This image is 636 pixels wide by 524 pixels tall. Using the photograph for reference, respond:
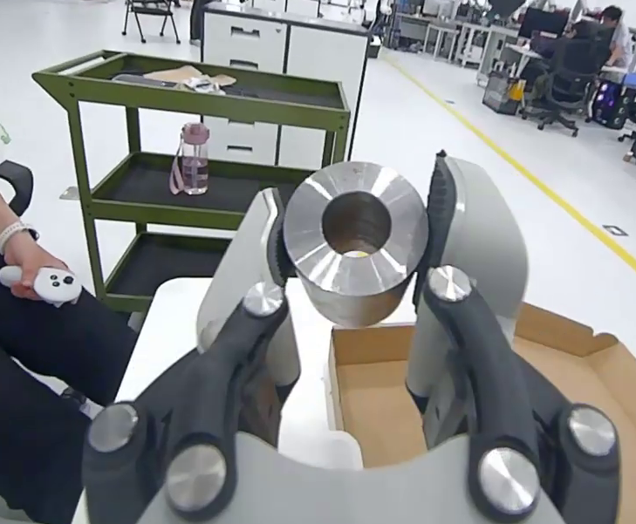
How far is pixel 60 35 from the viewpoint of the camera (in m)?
3.927

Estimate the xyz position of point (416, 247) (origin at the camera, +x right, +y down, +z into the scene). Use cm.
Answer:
(2.4, -0.4, 10.7)

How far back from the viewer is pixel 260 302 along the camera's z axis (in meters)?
0.093

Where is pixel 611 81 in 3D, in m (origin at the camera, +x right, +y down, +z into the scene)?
(3.151, -1.916, 3.880)

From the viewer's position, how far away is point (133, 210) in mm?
1119

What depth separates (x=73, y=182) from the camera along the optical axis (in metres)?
2.028

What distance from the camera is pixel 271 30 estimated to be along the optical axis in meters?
1.640

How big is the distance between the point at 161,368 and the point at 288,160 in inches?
62.47

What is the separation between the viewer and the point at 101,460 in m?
0.074

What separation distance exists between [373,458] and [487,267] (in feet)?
1.465

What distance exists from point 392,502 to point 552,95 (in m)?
4.625

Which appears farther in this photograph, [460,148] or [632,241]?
[460,148]

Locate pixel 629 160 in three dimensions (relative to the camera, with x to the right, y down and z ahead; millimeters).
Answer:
(2703, -846, 3220)

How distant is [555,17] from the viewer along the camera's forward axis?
143.52 inches

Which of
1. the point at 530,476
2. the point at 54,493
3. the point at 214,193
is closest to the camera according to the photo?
the point at 530,476

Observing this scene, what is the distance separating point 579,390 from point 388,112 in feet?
10.883

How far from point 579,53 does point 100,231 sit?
165.66 inches

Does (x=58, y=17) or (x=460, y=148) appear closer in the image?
(x=460, y=148)

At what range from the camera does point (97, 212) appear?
1.118 meters

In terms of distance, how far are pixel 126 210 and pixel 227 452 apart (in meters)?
1.167

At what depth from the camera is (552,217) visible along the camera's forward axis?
2.217 metres

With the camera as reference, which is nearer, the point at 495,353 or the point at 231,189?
the point at 495,353

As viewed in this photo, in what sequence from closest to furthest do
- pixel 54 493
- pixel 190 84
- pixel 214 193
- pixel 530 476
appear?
pixel 530 476
pixel 54 493
pixel 190 84
pixel 214 193
